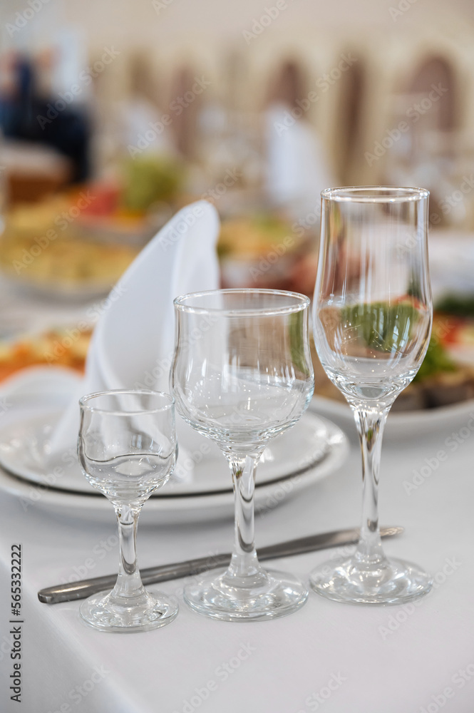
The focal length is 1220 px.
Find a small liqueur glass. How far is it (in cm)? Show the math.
Position in the image: (127, 482)
Edge pixels: (127, 390), (127, 632)
Span in pixels = 632 - 390 = 242 px
True span ≈ 10.9 cm
Distance from the camera = focal length · true span / span in pixels = 1220 · 10.9 / 242 = 55.0 cm
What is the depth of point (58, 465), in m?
0.668
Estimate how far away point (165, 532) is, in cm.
63.7
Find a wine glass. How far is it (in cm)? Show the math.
Position in the image: (373, 354)
Edge pixels: (370, 602), (373, 189)
Span in pixels = √((373 - 370)² + (602 - 189)²) = 413 px
True span ≈ 19.1 cm
Distance from the camera = focal length · true span / span in pixels = 1220 · 19.1 / 413 = 56.4 cm
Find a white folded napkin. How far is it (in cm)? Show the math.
Position in the image: (147, 316)
Edge pixels: (53, 459), (207, 202)
Span in pixels = √((207 - 53)² + (459 - 202)²) = 300 px
True span ≈ 16.6 cm
Distance from the camera = focal length · true span / span in pixels = 1220 · 16.6 / 300 = 67.5 cm
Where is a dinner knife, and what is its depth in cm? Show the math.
Position in the image: (206, 564)
Edge pixels: (38, 595), (403, 530)
Span in pixels = √((403 - 38)² + (595 - 530)²) = 371 px
True span ≈ 17.9 cm
Distance from the camera = focal length · true span / span in pixels = 1220 · 17.9 / 371 = 58.9 cm
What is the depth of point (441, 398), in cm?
78.6
